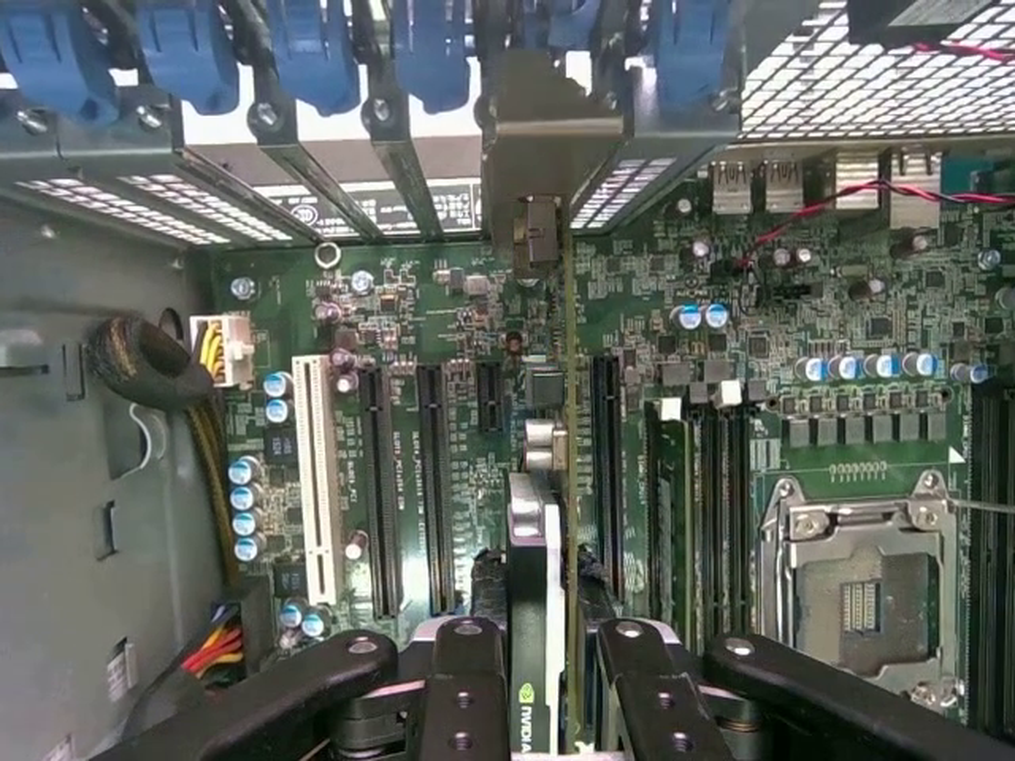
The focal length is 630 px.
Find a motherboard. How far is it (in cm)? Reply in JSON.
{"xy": [769, 403], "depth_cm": 22.8}
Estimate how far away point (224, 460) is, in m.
0.220
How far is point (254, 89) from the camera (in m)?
0.109
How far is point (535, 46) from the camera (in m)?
0.107
